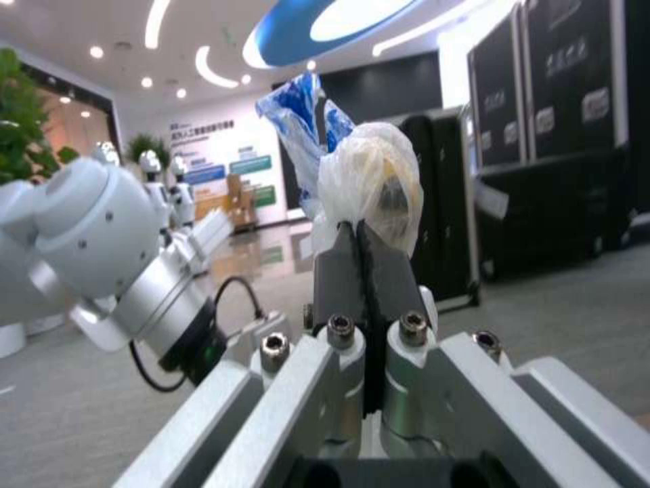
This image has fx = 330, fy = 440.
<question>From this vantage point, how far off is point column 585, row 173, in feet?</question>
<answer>Maybe 5.2 feet.</answer>
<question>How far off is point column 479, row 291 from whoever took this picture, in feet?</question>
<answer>It's 4.9 feet away.</answer>
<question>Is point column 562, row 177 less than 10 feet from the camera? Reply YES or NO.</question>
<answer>YES</answer>
